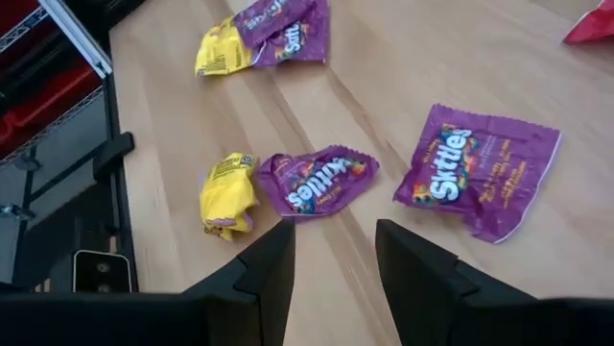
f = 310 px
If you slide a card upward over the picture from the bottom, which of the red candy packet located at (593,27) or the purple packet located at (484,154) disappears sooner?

the purple packet

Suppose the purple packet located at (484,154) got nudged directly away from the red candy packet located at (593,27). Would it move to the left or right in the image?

left

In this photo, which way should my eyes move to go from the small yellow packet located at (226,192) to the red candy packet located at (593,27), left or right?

right

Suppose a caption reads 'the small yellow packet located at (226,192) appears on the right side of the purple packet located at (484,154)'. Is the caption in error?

yes

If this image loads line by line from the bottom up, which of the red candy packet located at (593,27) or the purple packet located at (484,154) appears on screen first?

the purple packet

